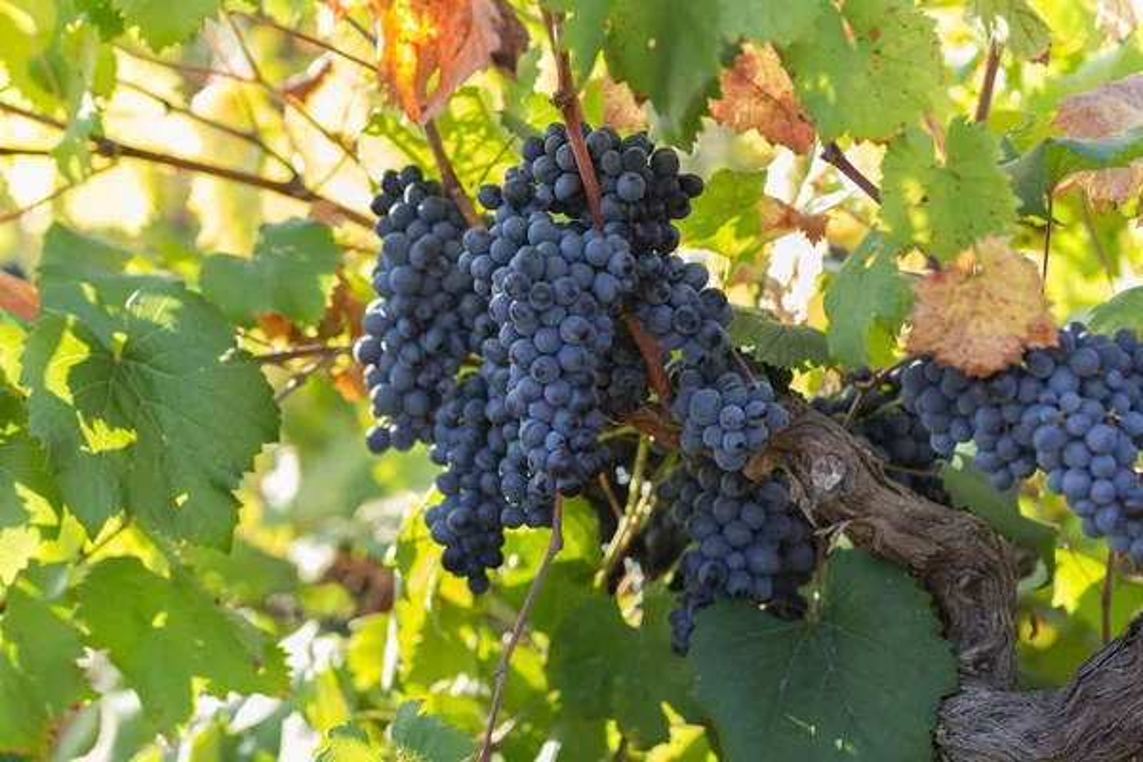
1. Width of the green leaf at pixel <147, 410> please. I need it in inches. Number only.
5.2
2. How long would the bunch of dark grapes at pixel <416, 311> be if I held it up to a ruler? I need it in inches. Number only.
6.3
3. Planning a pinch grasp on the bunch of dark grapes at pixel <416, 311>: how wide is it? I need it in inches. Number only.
2.7
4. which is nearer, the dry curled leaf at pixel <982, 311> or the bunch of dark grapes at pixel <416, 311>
dry curled leaf
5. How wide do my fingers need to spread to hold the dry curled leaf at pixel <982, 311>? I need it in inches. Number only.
2.8
